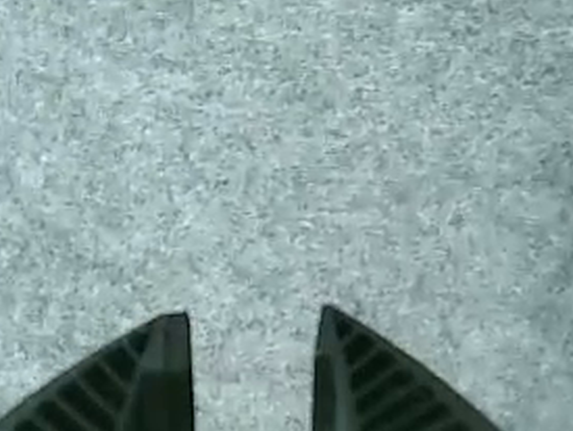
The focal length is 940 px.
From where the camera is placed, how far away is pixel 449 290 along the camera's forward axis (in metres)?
0.236

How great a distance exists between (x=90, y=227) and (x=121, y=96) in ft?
0.129

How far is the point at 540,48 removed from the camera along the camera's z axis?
0.230m

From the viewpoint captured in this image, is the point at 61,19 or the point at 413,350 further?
the point at 61,19

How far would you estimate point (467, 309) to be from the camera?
0.768 feet

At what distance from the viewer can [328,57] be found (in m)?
0.248

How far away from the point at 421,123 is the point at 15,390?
0.143m

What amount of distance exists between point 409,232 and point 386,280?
14 millimetres

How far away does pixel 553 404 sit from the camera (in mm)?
227

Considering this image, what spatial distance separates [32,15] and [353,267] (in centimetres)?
12.5

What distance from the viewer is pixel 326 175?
0.247 meters

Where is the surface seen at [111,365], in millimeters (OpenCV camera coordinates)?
(-22, 19, 121)

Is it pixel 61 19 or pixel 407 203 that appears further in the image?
pixel 61 19

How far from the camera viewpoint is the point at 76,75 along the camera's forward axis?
0.900 feet

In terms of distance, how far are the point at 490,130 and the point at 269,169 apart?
0.059m

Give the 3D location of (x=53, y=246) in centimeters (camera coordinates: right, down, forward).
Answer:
(-6.9, 0.9, 27.5)

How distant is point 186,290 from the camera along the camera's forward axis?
0.856 feet

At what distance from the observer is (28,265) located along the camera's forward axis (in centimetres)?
27.8

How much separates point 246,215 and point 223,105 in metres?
0.031

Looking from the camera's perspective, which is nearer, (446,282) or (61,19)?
(446,282)

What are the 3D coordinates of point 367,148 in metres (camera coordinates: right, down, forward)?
(0.021, -0.017, 0.244)
